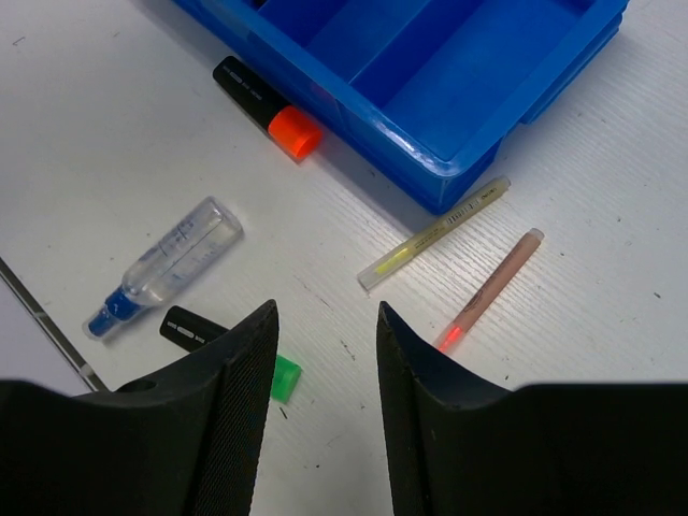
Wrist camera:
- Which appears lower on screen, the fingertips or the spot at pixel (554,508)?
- The spot at pixel (554,508).
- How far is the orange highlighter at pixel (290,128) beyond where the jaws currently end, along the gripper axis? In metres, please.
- 0.184 m.
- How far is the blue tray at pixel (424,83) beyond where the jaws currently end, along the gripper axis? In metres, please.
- 0.210 m.
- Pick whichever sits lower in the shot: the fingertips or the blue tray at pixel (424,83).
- The fingertips.
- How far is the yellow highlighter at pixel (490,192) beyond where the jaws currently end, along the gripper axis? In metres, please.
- 0.129 m.
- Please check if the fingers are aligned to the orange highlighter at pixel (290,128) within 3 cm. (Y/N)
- N.
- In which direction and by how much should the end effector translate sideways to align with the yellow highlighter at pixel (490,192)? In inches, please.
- Right: 4.0 in.
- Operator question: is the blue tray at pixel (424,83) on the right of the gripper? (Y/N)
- Y.
